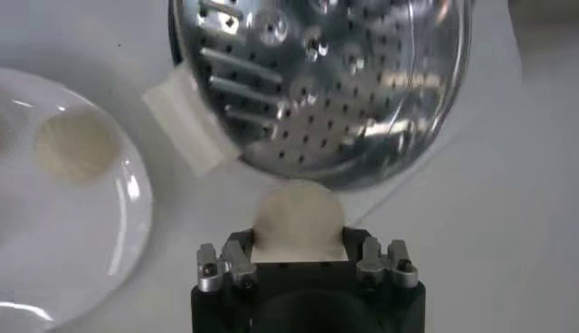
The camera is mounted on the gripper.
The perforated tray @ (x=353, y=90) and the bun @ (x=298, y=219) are 0.19 metres apart.
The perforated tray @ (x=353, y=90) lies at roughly 0.35 metres from the camera.
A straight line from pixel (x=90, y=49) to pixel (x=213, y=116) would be 0.25 metres long.
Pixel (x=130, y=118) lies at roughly 0.40 metres from the camera.
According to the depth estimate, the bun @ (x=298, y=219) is 0.23 metres from the camera.
